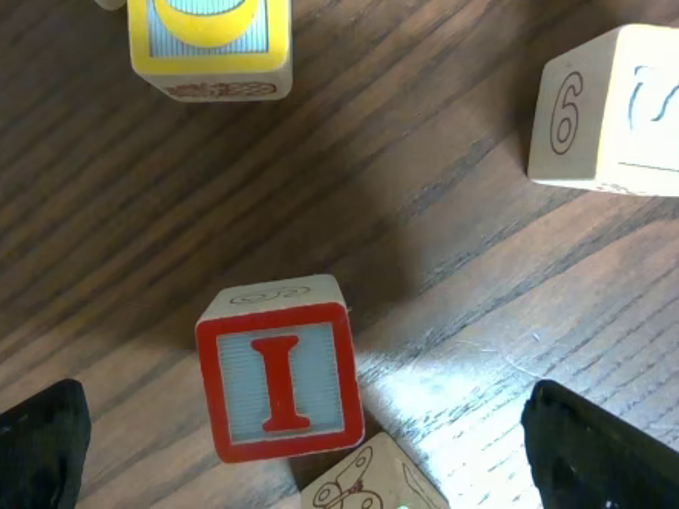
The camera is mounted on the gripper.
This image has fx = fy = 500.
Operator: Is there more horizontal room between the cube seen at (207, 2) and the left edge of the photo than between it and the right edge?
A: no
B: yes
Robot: A
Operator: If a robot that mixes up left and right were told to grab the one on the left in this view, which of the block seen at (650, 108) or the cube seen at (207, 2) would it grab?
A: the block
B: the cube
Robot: A
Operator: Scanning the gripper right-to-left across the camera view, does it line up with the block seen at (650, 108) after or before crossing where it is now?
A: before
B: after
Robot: A
